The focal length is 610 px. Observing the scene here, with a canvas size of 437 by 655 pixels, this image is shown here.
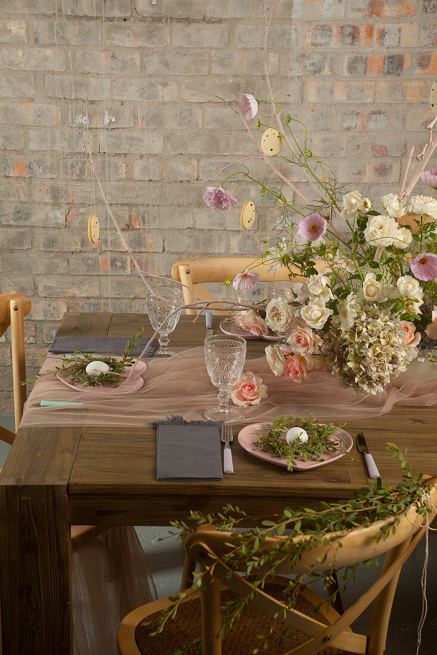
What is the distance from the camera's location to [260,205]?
2.72 m

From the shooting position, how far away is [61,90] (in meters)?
2.54

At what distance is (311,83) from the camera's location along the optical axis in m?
2.56

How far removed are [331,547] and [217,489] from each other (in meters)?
0.33

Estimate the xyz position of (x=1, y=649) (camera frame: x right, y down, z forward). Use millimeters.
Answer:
(-382, 567, 1080)

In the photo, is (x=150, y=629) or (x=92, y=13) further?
(x=92, y=13)

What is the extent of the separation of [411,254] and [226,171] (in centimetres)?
140

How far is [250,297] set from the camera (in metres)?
2.84

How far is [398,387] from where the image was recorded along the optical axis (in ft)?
4.71

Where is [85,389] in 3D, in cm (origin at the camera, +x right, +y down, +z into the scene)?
(-30, 14, 138)

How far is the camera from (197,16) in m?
2.48

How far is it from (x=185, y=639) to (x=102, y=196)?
2.02 meters

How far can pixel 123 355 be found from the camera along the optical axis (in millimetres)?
1481

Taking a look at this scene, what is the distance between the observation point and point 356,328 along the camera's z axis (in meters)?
1.23

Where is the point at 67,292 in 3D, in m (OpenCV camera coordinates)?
(-0.68, -0.16, 2.77)

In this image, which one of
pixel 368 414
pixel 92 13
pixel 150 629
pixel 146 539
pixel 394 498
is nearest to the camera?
pixel 394 498

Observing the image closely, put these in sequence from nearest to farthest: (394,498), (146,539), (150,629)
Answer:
(394,498)
(150,629)
(146,539)

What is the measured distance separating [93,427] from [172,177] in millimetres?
1670

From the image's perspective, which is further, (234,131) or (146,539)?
(234,131)

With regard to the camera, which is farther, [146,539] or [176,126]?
[176,126]

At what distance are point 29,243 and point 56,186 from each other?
282 millimetres

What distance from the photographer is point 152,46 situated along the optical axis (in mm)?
2504

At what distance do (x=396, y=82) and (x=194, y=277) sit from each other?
1193 millimetres
